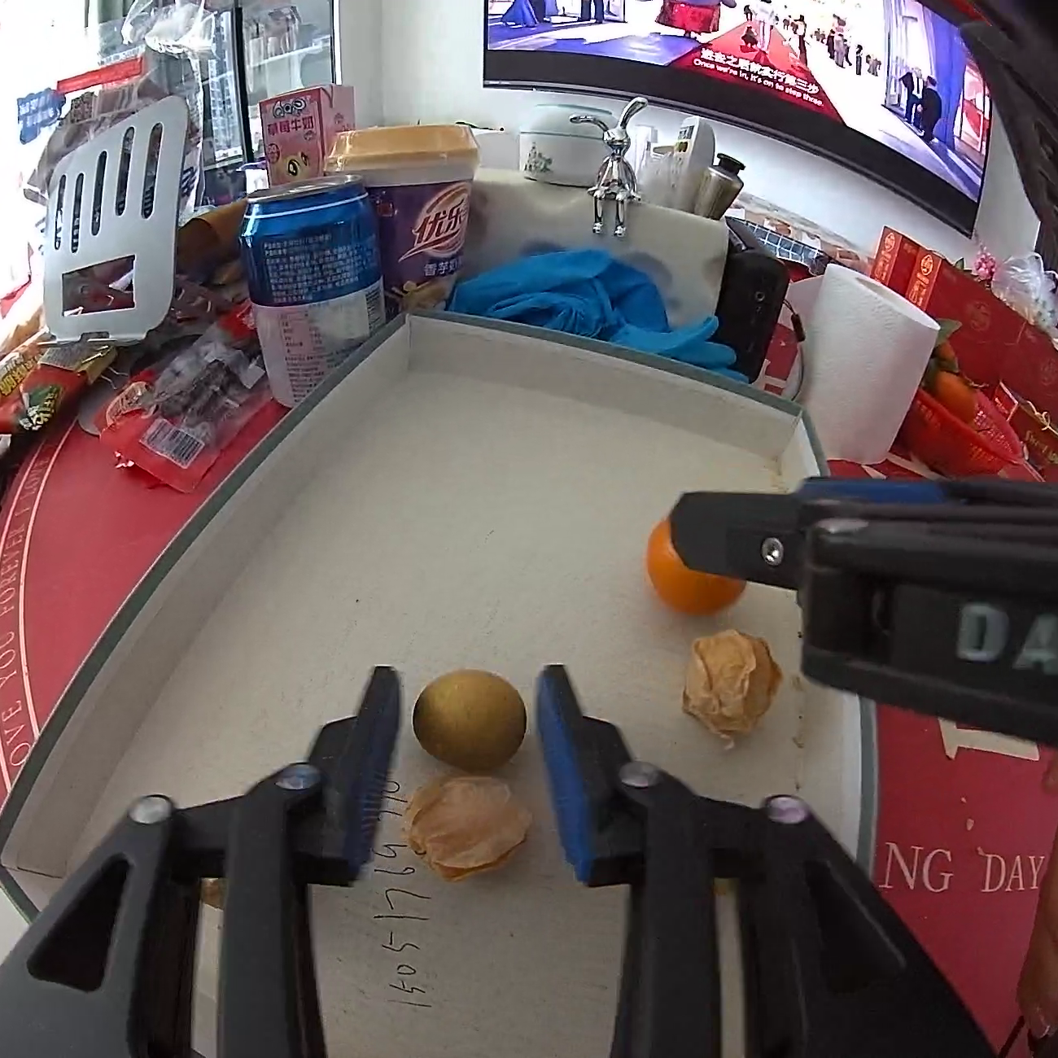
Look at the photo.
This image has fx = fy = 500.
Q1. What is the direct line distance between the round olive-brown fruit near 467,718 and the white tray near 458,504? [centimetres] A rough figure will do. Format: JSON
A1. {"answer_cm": 10}

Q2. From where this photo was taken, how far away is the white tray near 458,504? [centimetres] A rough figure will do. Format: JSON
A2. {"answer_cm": 19}

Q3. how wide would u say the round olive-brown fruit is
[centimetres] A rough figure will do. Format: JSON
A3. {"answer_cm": 3}

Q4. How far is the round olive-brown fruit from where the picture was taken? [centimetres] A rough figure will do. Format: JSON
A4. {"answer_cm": 11}

